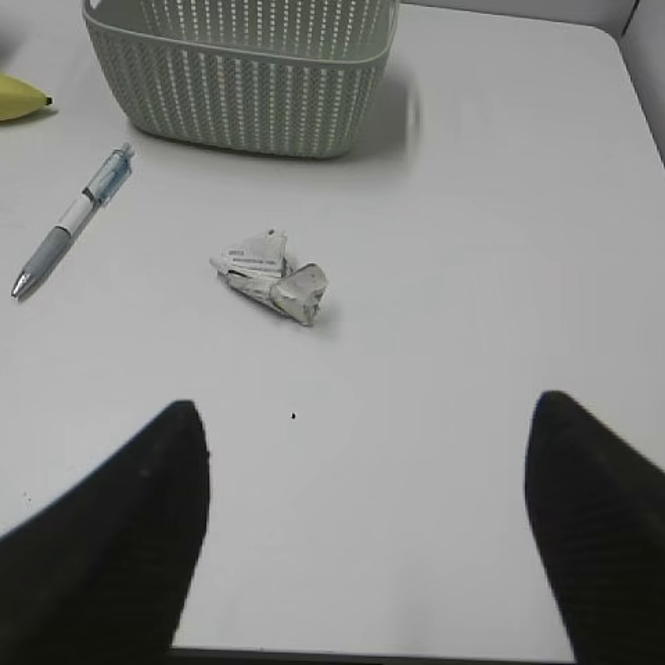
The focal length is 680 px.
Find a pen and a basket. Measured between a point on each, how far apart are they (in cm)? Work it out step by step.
Pen: pixel (115, 169), depth ≈ 47.2 cm
Basket: pixel (275, 76), depth ≈ 44.3 cm
Offset in the image plane ≈ 12.7 cm
Depth offset = 47.2 − 44.3 = 2.9 cm
Straight-line distance = √(offset in the image plane² + depth offset²) = √(12.7² + 2.9²) = 13.0 cm
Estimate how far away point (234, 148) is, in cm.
50.4
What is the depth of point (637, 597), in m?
0.079
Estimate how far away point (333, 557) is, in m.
0.334
